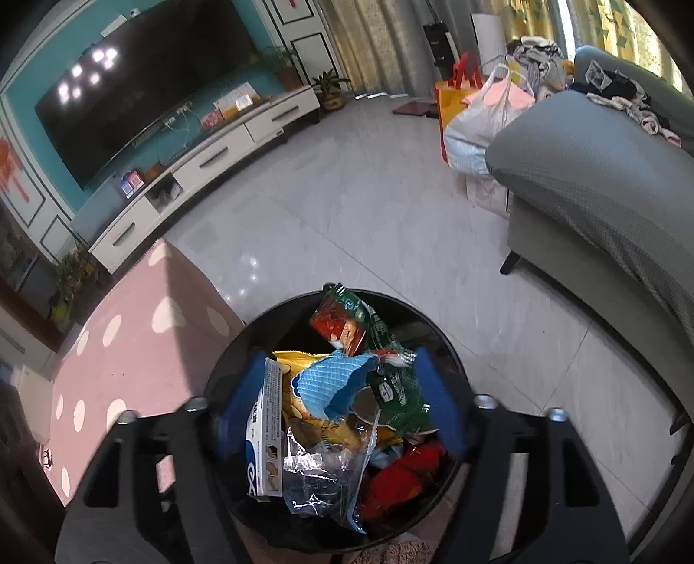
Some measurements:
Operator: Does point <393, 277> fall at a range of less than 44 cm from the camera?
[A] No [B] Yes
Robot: A
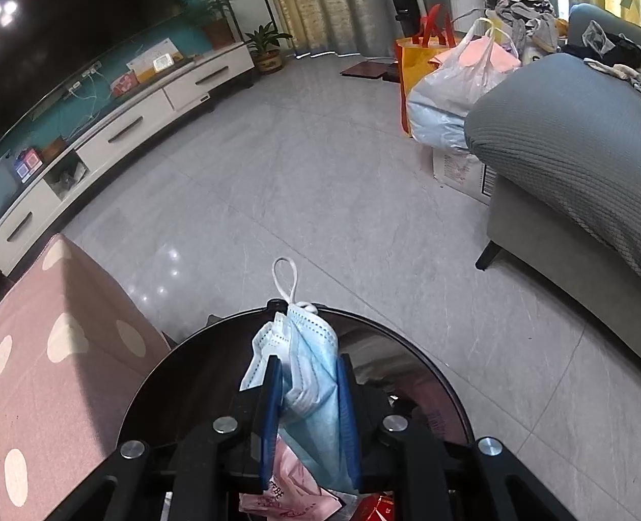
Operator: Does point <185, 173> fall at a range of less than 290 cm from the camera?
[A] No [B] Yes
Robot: B
